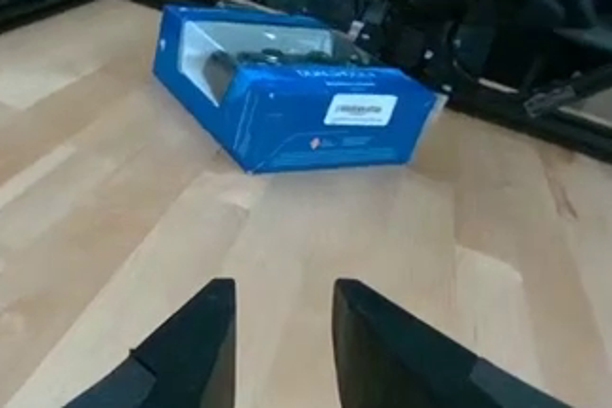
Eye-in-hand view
The left/right displacement of the blue box near [296, 93] relative to the tool tip is 4.0 cm to the right.
Along where the gripper points, the separation between its tips and the blue box near [296, 93] is 34.7 cm.
